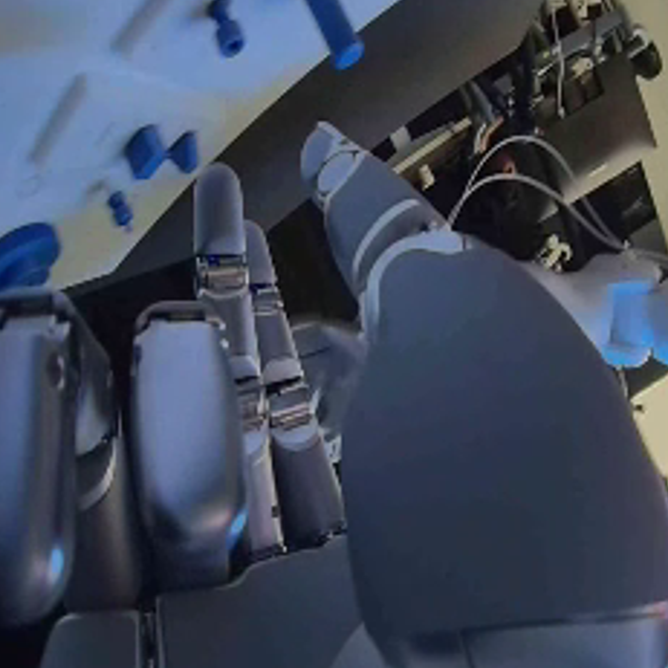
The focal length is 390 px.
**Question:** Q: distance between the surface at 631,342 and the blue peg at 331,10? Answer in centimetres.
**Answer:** I get 48.0 cm.

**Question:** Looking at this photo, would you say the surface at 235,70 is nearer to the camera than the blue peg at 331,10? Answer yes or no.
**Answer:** no

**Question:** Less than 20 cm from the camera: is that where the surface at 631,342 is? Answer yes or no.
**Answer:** no

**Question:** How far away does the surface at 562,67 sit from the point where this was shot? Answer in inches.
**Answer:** 46.5 in.

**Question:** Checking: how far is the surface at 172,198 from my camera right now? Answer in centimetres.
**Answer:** That's 32.5 cm.

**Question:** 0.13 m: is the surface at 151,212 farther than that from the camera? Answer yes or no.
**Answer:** yes

